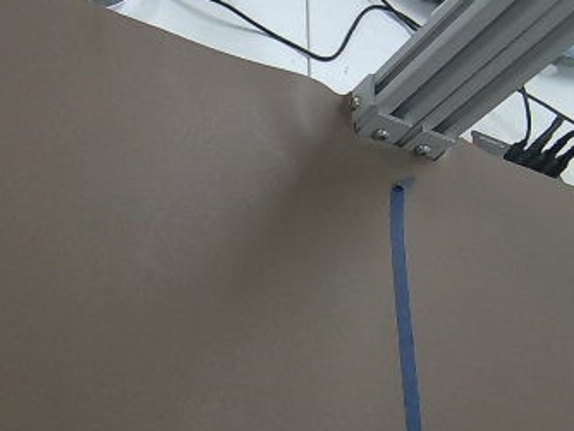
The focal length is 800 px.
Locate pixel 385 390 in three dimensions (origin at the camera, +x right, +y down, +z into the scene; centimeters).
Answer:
(5.2, 9.3, 42.9)

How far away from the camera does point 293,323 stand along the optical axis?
0.419 metres

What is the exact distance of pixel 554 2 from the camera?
1.395ft

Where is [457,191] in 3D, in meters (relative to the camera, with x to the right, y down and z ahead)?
(0.110, -0.015, 0.540)

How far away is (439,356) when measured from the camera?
46.1 centimetres

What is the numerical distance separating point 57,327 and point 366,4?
0.532m

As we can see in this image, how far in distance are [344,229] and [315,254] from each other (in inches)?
1.21

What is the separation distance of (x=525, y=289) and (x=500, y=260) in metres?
0.023

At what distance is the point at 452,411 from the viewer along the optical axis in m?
0.447

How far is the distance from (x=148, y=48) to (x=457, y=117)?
19.1cm

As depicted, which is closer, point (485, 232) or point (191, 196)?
point (191, 196)

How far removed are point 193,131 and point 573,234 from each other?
28.8 cm

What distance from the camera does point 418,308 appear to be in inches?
18.54

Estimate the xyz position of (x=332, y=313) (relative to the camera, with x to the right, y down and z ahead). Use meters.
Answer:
(0.024, 0.053, 0.436)

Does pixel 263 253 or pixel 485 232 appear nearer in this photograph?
pixel 263 253

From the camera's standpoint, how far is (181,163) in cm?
43.2

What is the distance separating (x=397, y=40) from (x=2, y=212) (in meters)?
0.508

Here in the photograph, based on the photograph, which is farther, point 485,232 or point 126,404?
point 485,232

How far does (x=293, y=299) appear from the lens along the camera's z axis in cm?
42.6

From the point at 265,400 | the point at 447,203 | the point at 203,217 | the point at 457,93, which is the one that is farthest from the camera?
the point at 447,203

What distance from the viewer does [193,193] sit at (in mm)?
426

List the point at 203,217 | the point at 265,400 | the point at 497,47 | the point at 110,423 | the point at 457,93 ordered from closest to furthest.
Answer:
the point at 110,423
the point at 265,400
the point at 203,217
the point at 497,47
the point at 457,93

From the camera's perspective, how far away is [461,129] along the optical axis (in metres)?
0.512
